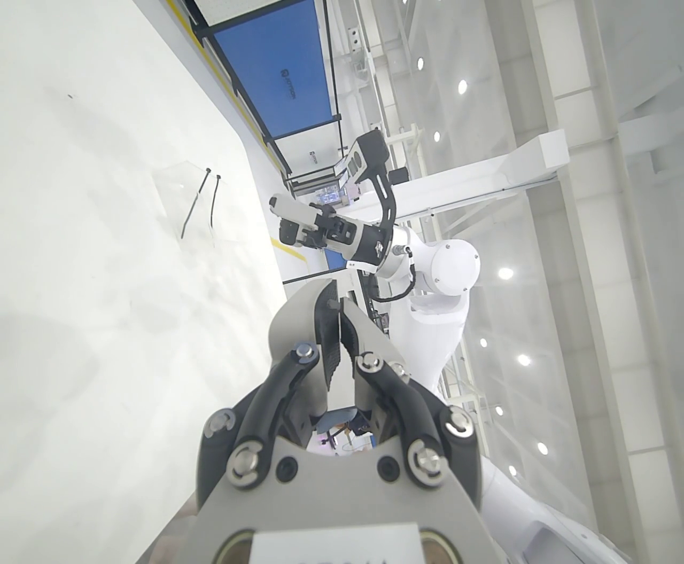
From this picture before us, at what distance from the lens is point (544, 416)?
11.508 feet

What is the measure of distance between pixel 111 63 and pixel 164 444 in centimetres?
37.3

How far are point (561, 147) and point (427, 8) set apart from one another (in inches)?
123.27

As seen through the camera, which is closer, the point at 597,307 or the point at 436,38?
the point at 597,307

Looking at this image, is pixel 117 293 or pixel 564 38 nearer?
pixel 117 293

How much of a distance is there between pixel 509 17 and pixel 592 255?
3171 millimetres

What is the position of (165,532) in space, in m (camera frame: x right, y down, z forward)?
(-0.141, 0.202, 0.197)

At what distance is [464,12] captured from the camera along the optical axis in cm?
327.9

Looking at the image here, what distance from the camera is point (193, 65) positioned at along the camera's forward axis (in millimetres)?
1398

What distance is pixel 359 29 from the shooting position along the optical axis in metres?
4.066

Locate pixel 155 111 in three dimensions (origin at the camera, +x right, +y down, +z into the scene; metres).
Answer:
(-0.220, -0.216, 0.291)

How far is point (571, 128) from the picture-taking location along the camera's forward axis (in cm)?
281.8

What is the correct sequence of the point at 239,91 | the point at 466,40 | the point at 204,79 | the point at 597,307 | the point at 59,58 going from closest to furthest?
the point at 59,58 < the point at 204,79 < the point at 239,91 < the point at 597,307 < the point at 466,40

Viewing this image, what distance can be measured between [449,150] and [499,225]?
1456 millimetres

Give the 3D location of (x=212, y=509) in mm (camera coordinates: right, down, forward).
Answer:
(-28, 50, 53)

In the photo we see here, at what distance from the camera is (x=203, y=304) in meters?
0.308

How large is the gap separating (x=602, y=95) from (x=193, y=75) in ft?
13.784

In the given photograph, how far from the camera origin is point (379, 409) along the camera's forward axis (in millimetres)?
83

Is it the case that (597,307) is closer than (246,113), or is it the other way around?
(246,113)

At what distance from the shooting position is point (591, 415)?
10.051 feet

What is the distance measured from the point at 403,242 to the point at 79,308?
1.009ft

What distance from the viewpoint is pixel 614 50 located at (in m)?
2.556

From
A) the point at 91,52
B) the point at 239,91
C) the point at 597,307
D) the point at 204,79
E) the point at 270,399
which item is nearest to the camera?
the point at 270,399
